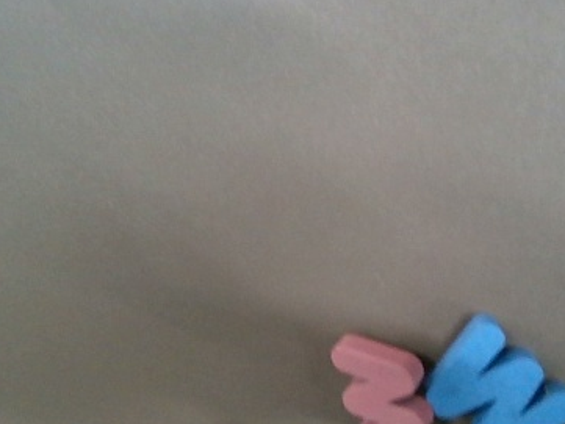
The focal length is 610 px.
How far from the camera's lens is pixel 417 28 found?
0.152m

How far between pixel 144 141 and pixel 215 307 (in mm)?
51

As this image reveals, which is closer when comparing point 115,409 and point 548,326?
point 548,326

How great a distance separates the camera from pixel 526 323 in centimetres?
16.2

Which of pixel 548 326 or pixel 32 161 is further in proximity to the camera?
pixel 32 161

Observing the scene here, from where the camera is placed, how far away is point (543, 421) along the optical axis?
0.520 feet

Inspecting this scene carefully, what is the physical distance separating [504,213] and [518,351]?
3.9cm

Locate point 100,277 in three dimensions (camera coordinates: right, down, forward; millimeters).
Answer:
(-54, 20, 185)

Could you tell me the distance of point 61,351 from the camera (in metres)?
0.193

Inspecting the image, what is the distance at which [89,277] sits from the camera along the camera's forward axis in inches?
7.30

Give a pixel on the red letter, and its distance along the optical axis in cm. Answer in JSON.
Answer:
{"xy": [379, 393], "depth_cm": 16.9}

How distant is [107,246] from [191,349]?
40 millimetres

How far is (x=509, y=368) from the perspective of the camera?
6.23 inches

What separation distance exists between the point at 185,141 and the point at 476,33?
0.081 m

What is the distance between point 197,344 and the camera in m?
0.183

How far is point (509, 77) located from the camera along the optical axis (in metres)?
0.150

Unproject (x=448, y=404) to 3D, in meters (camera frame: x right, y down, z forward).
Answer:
(0.047, 0.054, 0.164)
